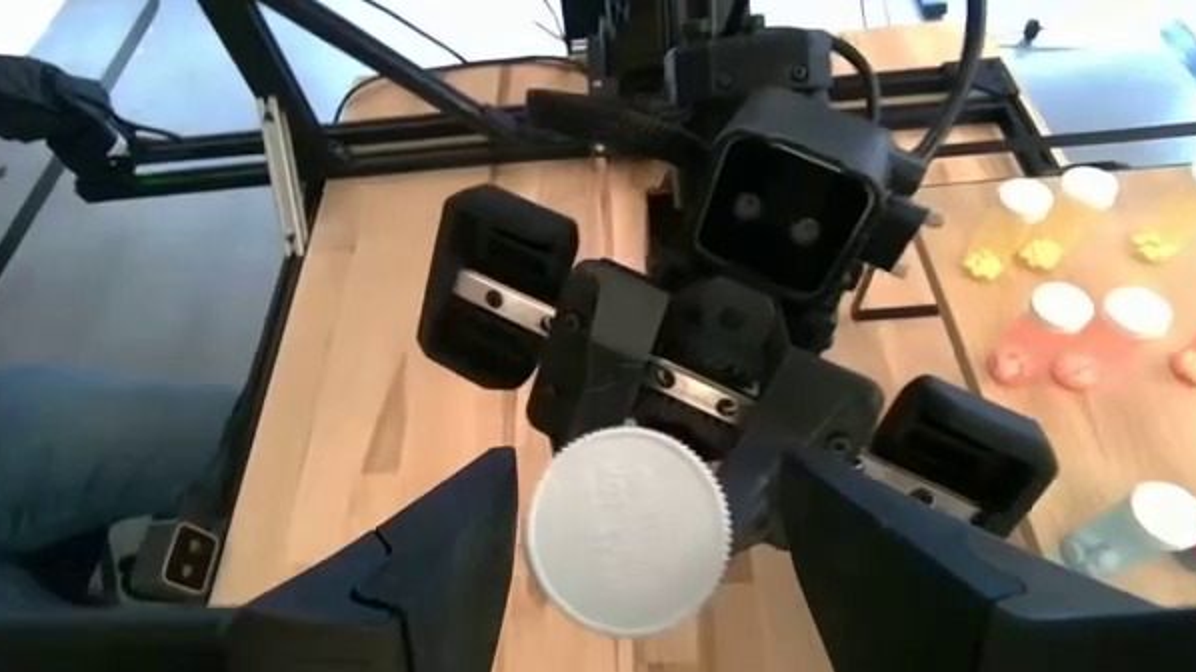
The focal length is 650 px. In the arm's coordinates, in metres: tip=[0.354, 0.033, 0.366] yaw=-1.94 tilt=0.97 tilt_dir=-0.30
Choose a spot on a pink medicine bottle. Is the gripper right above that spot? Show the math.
Pink medicine bottle: pixel (1057, 317)
Spot straight below the gripper: (659, 469)
Error right in the picture ≈ 0.193 m
Error up in the picture ≈ 0.147 m
Picture right, in the arm's axes = (cos(yaw), sin(yaw)) = (cos(-1.94), sin(-1.94)) = (-0.361, -0.933)
Picture up, in the arm's axes = (-sin(yaw), cos(yaw)) = (0.933, -0.361)
Move = error right * picture right + error up * picture up = 0.193 * (-0.361, -0.933) + 0.147 * (0.933, -0.361) = (0.067, -0.233) m
Target = tip + move = (0.354, 0.033) + (0.067, -0.233) = (0.421, -0.200) m
Length of the move = sqrt(0.067^2 + (-0.233)^2) = 0.242 m
Lined up (within 0.02 m)? 0.242 >= 0.02, so no
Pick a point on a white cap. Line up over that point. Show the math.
White cap: pixel (627, 519)
Spot straight below the gripper: (659, 469)
Error right in the picture ≈ -0.006 m
Error up in the picture ≈ -0.013 m
Picture right, in the arm's axes = (cos(yaw), sin(yaw)) = (cos(-1.94), sin(-1.94)) = (-0.361, -0.933)
Picture up, in the arm's axes = (-sin(yaw), cos(yaw)) = (0.933, -0.361)
Move = error right * picture right + error up * picture up = -0.006 * (-0.361, -0.933) + (-0.013) * (0.933, -0.361) = (-0.010, 0.010) m
Target = tip + move = (0.354, 0.033) + (-0.010, 0.010) = (0.344, 0.043) m
Length of the move = sqrt((-0.010)^2 + 0.010^2) = 0.014 m
Lined up to begin with (within 0.02 m)? 0.014 < 0.02, so yes
